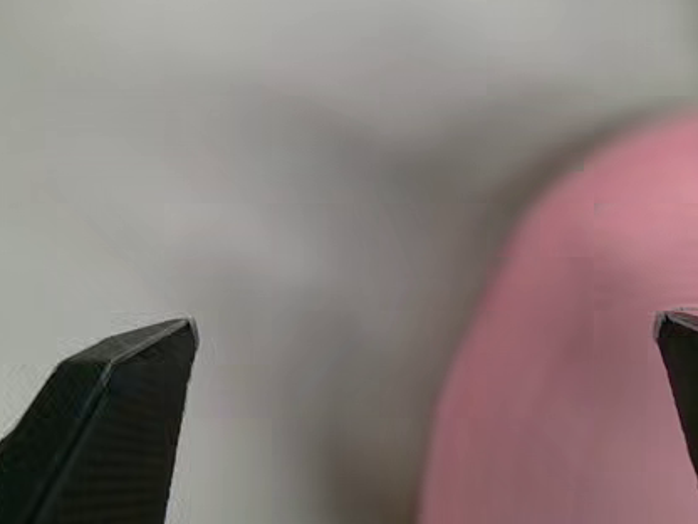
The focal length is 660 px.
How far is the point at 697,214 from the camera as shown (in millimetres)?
167

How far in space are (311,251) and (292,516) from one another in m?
0.062

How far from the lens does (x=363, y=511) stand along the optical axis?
0.142 meters

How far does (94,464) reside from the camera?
0.217 feet

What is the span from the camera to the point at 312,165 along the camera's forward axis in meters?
0.175

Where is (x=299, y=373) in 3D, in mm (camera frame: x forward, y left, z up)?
(152, 11, -26)

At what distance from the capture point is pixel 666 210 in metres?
0.166

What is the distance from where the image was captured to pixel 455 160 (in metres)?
0.175

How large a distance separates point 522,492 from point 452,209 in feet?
0.231

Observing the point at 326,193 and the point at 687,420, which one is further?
the point at 326,193

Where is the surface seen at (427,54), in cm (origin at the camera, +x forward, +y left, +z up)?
(18.8, -2.2, 5.8)

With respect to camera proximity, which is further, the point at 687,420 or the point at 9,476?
the point at 687,420

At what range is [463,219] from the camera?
0.549 ft

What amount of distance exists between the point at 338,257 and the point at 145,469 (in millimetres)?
92

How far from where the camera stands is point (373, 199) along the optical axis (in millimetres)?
171

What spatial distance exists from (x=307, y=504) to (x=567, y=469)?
56 millimetres

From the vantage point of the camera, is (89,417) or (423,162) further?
(423,162)

